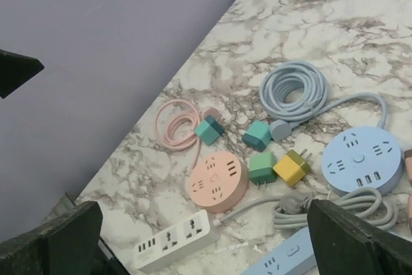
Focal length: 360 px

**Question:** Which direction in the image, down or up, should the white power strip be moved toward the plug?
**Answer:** Up

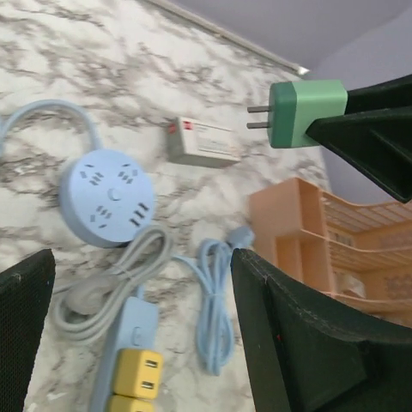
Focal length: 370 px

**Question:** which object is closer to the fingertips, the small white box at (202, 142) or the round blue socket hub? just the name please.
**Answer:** The round blue socket hub

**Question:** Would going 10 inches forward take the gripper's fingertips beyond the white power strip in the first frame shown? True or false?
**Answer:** True

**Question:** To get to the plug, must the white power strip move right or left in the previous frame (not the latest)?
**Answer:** Right

